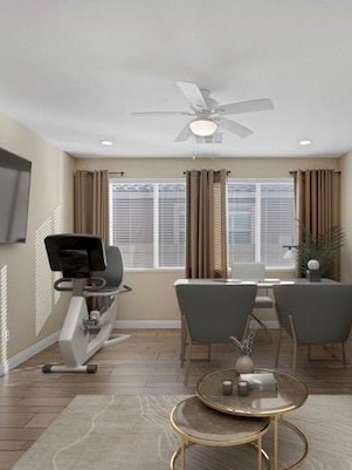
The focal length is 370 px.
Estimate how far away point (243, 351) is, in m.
2.383
